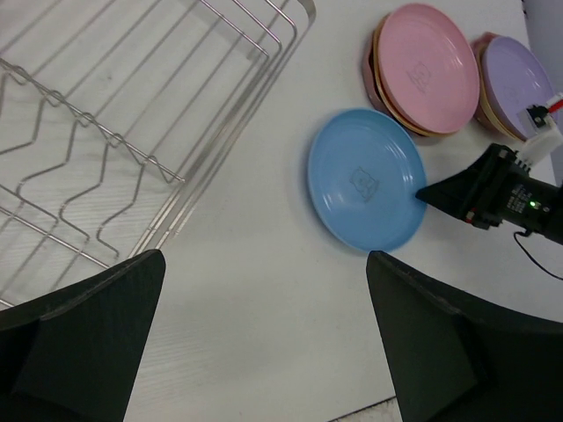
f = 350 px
- If a spotlight crossed the photo starting at the right edge, would it light the blue plate at (366,175) after or before lighting the centre?
= before
- To shove the blue plate at (366,175) toward the middle of the image, which side of it do you press on, left or right?
= right
